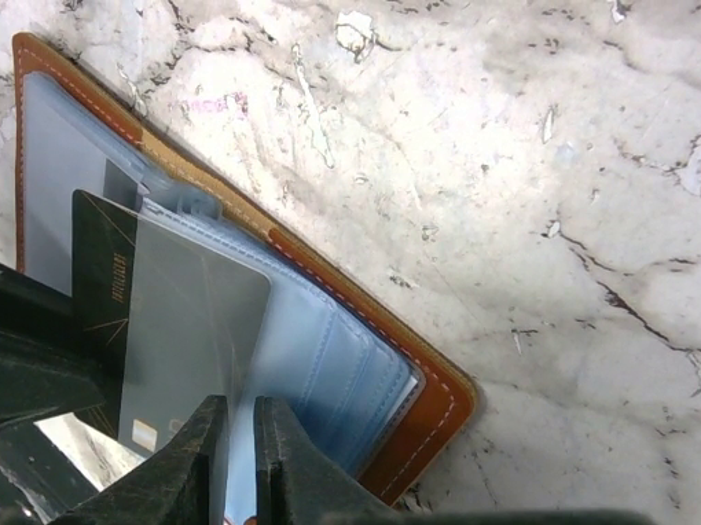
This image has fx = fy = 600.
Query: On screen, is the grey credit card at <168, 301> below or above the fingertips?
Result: above
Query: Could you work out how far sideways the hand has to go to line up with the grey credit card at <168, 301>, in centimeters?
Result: 1.9 cm to the left
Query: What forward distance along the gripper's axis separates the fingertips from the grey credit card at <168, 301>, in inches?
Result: 0.9 in
